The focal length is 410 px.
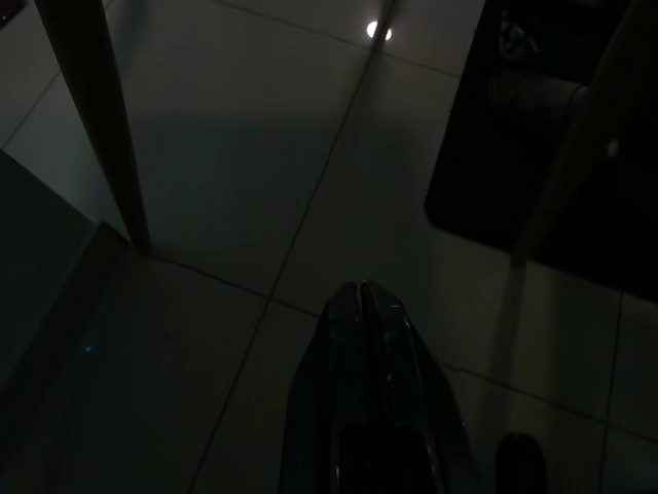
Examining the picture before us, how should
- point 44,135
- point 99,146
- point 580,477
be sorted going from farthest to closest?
point 44,135 → point 580,477 → point 99,146

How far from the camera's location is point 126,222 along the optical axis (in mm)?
661

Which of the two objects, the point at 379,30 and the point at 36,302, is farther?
the point at 379,30

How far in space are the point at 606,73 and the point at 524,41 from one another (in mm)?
579

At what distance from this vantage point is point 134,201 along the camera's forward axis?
24.15 inches

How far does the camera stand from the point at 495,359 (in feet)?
2.319

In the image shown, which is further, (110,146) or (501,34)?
(501,34)

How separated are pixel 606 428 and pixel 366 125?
70.1cm

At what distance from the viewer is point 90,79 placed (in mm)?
396

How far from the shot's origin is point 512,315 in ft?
2.421

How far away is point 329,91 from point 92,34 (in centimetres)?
59.5

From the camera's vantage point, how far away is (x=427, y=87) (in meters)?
0.907

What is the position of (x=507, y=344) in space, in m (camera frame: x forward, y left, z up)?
(0.718, -0.310, -0.167)

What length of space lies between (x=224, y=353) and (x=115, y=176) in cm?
32.9

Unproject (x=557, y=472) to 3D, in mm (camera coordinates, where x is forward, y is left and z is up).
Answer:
(645, -359, -353)

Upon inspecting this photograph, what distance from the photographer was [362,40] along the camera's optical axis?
3.117 ft

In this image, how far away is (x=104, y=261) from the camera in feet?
2.309

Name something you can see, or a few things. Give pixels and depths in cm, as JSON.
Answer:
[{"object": "table leg", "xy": [98, 122], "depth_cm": 44.8}]
